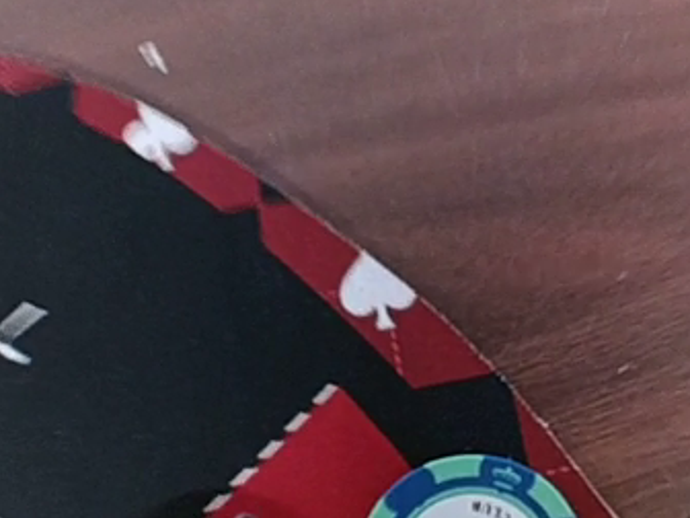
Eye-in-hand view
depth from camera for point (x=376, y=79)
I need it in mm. 150 mm.
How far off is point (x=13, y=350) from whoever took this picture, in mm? 143 mm.
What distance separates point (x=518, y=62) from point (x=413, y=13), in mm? 27 mm.
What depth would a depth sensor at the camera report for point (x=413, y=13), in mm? 153 mm.
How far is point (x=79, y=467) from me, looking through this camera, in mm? 135 mm.
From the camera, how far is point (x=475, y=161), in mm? 143 mm.
